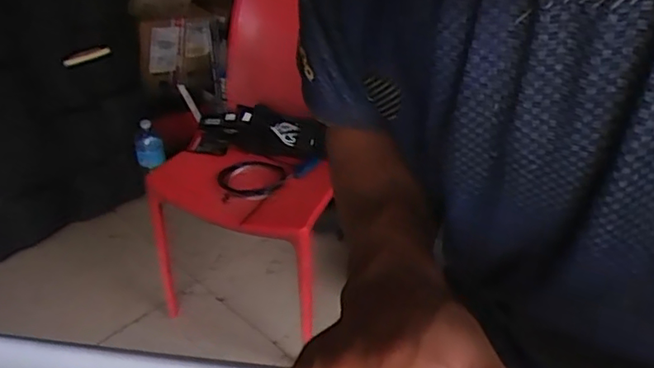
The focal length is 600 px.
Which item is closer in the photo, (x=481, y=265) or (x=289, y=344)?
(x=481, y=265)

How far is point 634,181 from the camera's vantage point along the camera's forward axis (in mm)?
245

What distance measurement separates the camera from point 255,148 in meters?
1.50

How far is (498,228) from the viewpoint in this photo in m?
0.34

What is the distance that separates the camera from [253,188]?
138.7 centimetres

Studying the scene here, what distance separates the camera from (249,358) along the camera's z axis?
150.5 cm

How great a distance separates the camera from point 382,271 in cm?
31.3

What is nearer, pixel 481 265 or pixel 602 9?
pixel 602 9

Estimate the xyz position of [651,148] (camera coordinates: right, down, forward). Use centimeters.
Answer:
(12.6, -1.4, 23.3)

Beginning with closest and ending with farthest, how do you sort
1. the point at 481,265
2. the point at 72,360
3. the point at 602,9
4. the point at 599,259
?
the point at 602,9
the point at 599,259
the point at 72,360
the point at 481,265

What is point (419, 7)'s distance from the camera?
27.3 cm

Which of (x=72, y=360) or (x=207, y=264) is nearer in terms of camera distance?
(x=72, y=360)

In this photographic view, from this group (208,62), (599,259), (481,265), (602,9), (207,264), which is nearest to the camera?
(602,9)

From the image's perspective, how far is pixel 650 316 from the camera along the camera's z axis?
0.975 ft

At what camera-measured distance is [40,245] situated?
1.82 metres

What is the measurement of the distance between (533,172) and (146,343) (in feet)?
4.54

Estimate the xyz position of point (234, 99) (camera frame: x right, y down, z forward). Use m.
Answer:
(-0.251, -0.228, 1.620)

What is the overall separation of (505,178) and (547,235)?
0.151ft

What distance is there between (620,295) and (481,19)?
6.14 inches

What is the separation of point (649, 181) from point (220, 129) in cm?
137.2

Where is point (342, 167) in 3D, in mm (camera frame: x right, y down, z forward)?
(11, -13, 445)

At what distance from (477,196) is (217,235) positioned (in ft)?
5.18

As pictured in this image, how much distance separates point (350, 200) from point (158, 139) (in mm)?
1615
